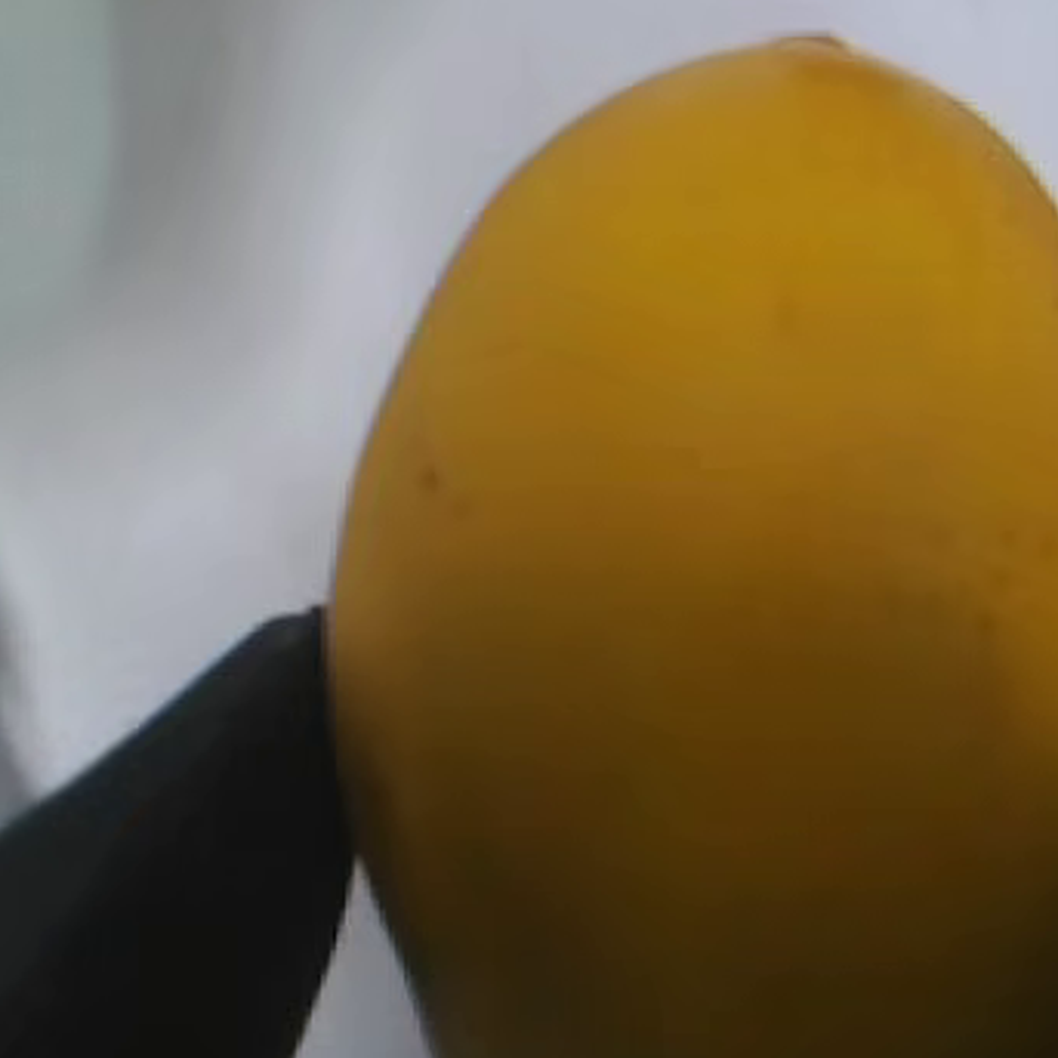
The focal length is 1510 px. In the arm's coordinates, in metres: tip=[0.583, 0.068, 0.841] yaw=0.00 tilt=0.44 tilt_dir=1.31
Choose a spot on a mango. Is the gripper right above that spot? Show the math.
Mango: at (763, 572)
Where the gripper would land: (765, 775)
Error right in the image ≈ -0.005 m
Error up in the image ≈ 0.019 m
Image right, in the arm's axes = (cos(yaw), sin(yaw)) = (cos(0.00), sin(0.00)) = (1.000, 0.000)
Image up, in the arm's axes = (-sin(yaw), cos(yaw)) = (0.000, 1.000)
Move = error right · image right + error up · image up = -0.005 · (1.000, 0.000) + 0.019 · (0.000, 1.000) = (-0.005, 0.019) m
New position = tip + move = (0.583, 0.068) + (-0.005, 0.019) = (0.578, 0.087) m
Distance to move = √((-0.005)² + 0.019²) = 0.01965 m
Lined up (within 0.02 m)? 0.01965 < 0.02, so yes
